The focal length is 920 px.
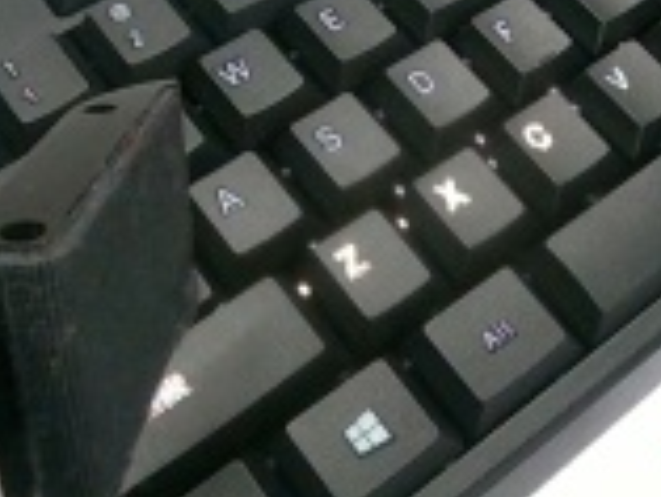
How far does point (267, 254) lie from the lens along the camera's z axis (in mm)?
137

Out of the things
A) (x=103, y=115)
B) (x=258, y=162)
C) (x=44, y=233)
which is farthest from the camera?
(x=258, y=162)

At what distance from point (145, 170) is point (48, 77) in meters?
0.063

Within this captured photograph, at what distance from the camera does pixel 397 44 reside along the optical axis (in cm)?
15.4

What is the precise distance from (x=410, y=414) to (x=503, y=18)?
0.234 feet

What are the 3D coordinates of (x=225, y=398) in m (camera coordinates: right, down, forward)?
(-0.014, 0.020, 0.126)

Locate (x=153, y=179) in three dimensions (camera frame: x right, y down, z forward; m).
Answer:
(-0.018, -0.007, 0.096)

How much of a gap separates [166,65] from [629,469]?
99 millimetres

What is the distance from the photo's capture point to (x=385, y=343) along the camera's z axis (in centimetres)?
13.4

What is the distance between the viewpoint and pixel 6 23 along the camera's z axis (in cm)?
15.7

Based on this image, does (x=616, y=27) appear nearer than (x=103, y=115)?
No

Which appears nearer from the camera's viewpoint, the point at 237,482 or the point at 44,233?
the point at 44,233

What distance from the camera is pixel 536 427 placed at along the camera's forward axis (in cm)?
12.9

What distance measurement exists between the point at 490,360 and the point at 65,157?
2.65 inches

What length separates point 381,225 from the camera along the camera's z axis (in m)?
0.138

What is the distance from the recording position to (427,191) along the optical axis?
14.0cm

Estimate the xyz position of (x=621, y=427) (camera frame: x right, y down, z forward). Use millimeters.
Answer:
(47, 29, 144)

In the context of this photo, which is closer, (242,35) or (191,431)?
(191,431)

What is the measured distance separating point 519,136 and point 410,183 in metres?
0.019

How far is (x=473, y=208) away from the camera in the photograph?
13.9 centimetres

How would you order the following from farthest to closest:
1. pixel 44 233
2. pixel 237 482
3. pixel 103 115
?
pixel 237 482, pixel 103 115, pixel 44 233

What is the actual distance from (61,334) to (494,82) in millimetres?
100

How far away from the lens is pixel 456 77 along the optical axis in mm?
149
